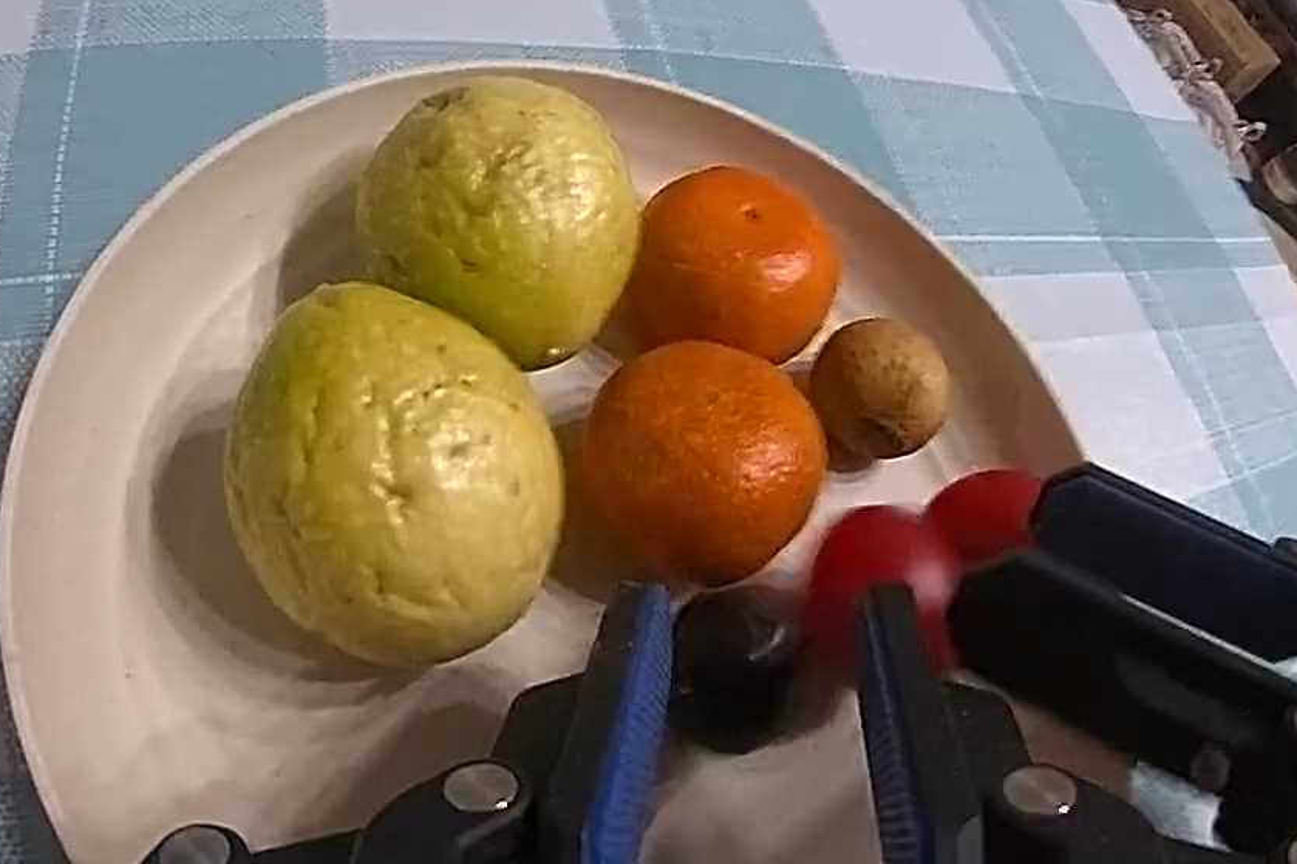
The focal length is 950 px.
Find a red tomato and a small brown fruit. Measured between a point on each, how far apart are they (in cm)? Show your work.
Red tomato: at (874, 547), depth ≈ 15.1 cm
Small brown fruit: at (874, 379), depth ≈ 17.6 cm
Difference in the image plane ≈ 2.7 cm
Depth difference = 17.6 − 15.1 = 2.5 cm
Straight-line distance = √(difference in the image plane² + depth difference²) = √(2.7² + 2.5²) = 3.7 cm
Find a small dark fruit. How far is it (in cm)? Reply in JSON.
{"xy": [736, 645], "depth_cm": 14.2}
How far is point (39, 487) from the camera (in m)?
0.10
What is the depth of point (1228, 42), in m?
1.32
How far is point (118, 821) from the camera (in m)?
0.09
